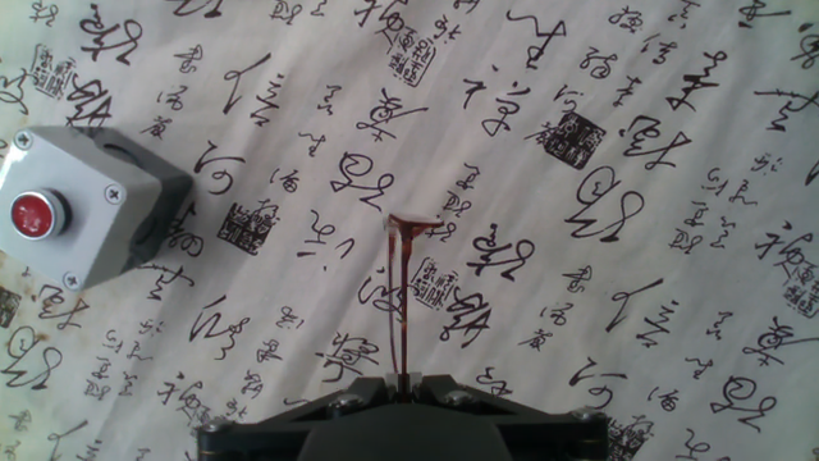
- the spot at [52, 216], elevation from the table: 9 cm
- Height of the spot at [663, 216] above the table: 0 cm
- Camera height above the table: 39 cm
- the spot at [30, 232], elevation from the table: 9 cm
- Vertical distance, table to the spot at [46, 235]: 9 cm
